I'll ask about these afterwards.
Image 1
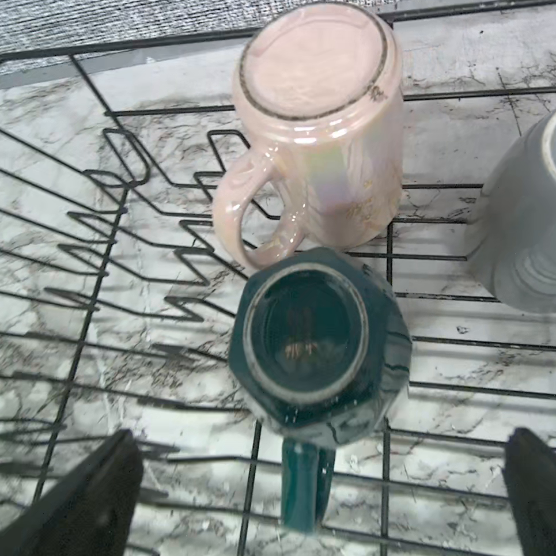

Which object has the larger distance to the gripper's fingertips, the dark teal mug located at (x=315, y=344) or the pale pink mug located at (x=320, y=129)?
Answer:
the pale pink mug
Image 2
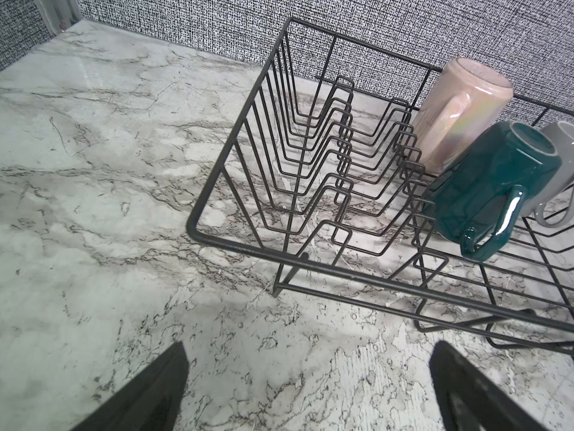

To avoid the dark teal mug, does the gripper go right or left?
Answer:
left
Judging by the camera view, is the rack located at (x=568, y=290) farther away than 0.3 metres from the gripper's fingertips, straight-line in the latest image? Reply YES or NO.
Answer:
YES
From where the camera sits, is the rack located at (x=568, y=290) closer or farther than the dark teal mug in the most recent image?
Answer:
farther
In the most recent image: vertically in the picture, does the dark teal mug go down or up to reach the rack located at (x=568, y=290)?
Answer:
down
